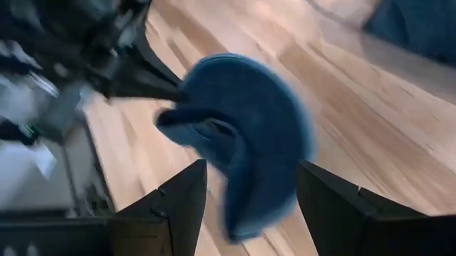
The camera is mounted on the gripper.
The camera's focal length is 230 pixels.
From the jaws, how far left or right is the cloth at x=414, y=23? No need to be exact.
21 centimetres right
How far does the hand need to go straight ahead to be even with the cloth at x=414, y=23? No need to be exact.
About 21 centimetres
